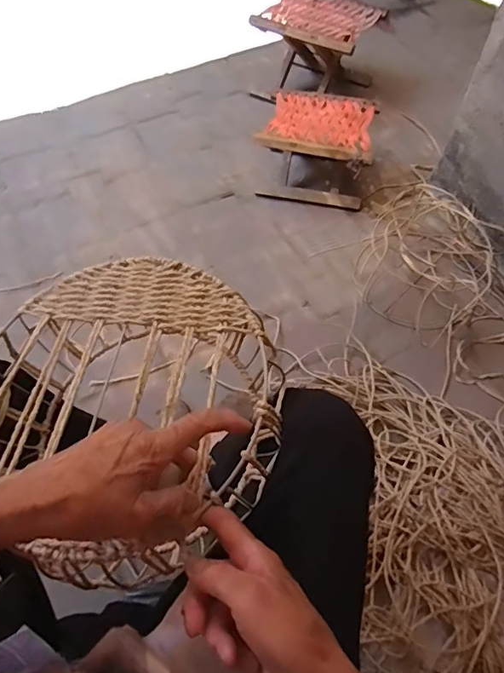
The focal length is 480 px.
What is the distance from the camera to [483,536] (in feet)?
2.65

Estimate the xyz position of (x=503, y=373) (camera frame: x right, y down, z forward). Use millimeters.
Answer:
(541, 79, 1044)

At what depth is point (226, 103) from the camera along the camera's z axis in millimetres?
1534

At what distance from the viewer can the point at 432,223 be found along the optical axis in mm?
1278

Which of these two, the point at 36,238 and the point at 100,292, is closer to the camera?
the point at 100,292

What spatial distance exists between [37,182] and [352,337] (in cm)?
96.2

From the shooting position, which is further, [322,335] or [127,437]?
[322,335]

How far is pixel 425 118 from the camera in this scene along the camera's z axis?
1487 mm

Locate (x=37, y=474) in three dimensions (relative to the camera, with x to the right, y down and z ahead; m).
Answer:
(-0.129, 0.083, 0.288)

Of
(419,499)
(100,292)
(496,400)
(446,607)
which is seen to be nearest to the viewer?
(100,292)

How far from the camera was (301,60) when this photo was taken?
156.7 cm

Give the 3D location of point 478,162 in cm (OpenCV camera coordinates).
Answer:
(53.7, -41.4, 114.0)

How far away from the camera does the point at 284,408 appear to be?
0.46 m

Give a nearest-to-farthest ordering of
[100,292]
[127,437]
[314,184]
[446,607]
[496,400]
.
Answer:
[127,437] < [100,292] < [446,607] < [496,400] < [314,184]

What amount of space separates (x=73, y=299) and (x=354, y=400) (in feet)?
2.08

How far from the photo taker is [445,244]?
1238 mm

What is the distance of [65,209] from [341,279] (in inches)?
30.02

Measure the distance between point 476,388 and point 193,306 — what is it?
0.78 m

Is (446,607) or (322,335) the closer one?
(446,607)

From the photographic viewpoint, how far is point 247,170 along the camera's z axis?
1357mm

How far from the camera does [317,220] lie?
1.28 metres

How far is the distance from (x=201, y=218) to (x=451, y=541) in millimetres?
932

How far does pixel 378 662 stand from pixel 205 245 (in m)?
0.94
